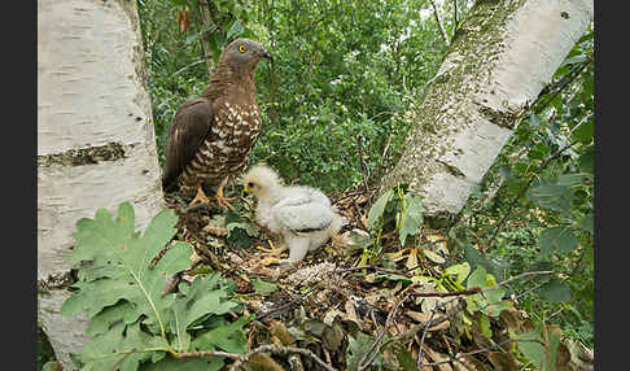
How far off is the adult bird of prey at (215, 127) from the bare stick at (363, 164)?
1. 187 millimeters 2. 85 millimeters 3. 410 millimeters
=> 3
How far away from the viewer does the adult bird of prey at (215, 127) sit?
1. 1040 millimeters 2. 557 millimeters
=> 1
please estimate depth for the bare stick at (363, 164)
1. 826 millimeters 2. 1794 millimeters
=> 1
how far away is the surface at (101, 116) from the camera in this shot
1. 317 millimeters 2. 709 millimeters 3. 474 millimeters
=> 3
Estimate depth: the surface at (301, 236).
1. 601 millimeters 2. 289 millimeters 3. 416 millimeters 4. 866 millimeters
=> 4
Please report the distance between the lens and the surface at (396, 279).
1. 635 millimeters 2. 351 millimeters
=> 1
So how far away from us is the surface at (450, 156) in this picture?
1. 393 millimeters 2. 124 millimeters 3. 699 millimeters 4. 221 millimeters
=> 3
